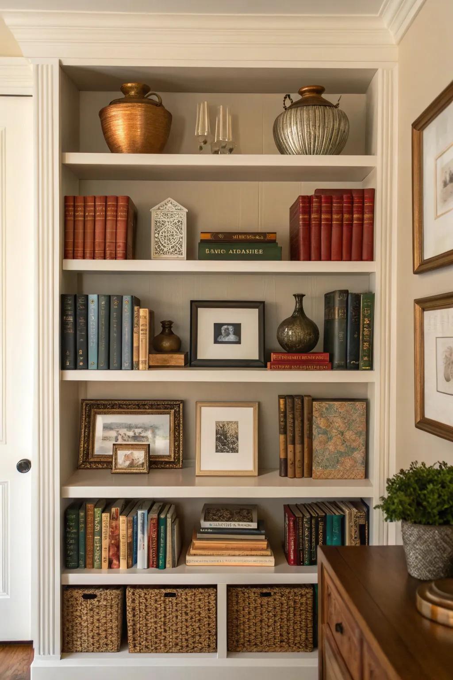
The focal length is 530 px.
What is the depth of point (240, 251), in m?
2.113
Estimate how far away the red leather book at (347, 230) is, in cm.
210.5
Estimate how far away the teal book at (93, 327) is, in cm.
211.3
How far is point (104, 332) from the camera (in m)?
2.113
